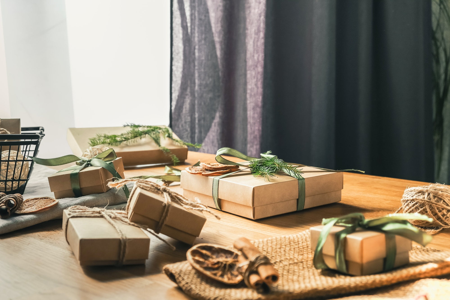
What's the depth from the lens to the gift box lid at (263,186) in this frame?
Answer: 0.757 m
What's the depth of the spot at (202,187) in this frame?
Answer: 0.836 m
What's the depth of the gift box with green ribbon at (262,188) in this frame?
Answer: 0.755 m
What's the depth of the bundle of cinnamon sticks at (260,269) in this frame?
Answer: 0.552 m
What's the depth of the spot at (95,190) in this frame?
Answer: 0.817 m
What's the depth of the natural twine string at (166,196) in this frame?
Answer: 0.664 m
